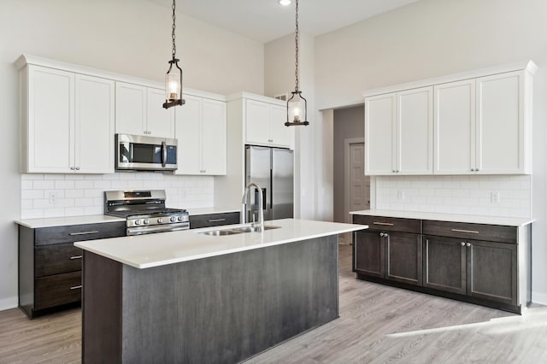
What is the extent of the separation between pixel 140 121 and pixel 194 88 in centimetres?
127

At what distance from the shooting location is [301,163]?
5848 mm

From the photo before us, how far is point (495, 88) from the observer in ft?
12.9

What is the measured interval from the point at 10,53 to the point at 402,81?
4.53m

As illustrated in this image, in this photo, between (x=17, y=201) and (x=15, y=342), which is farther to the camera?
(x=17, y=201)

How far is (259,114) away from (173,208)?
177 centimetres

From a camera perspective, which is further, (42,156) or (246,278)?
(42,156)

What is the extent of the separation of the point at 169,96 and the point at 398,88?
3123mm

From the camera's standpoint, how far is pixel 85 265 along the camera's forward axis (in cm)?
249

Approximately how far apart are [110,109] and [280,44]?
3.14m

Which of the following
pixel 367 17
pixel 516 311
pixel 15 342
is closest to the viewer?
pixel 15 342

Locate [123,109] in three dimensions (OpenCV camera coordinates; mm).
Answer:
(-1697, -817, 4293)

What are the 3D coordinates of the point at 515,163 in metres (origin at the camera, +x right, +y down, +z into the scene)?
(2.45, -0.19, 3.84)

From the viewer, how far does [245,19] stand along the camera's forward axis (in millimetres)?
5516

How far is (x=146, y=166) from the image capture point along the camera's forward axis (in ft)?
14.7

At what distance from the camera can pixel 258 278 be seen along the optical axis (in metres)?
2.84

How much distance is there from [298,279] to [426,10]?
3821 mm

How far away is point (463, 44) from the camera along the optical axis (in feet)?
14.7

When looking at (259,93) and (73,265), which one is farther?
(259,93)

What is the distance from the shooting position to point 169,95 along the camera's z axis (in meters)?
2.63

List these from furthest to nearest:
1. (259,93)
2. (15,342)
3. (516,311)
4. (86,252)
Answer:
(259,93), (516,311), (15,342), (86,252)

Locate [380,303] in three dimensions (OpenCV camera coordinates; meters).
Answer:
(1.12, 1.27, 3.96)

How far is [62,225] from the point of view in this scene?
3578mm
